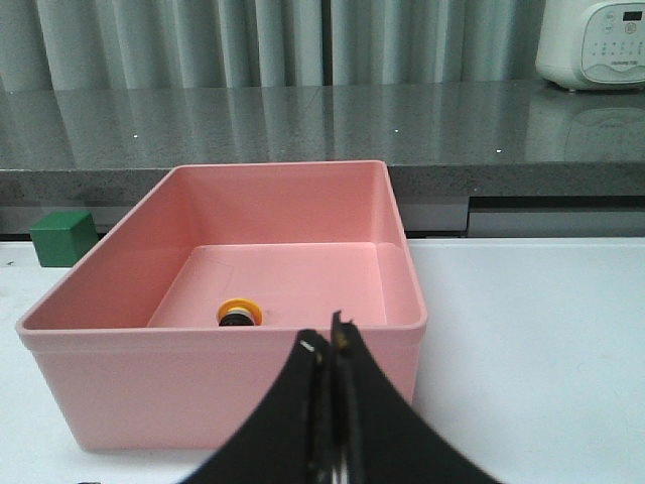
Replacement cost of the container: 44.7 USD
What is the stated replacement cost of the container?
The stated replacement cost of the container is 44.7 USD.
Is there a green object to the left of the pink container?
Yes, there is.
whether the white appliance at (597, 42) is farther from the viewer than the pink bin at (122, 383)
Yes or no?
Yes.
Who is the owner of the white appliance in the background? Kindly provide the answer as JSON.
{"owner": null, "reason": "The owner of the appliance cannot be determined from the photo."}
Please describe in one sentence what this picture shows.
A pink bin holding a small yellow and black object stands on a white surface, with a dark gripper in the foreground and a green block, a dark stone-like ledge and a white appliance behind it.
